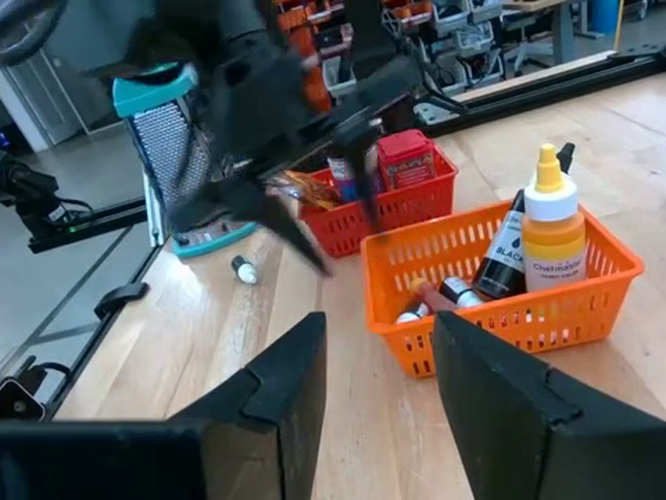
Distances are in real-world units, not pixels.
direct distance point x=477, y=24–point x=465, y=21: 6 cm
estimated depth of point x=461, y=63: 220 cm
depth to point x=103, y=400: 37 cm
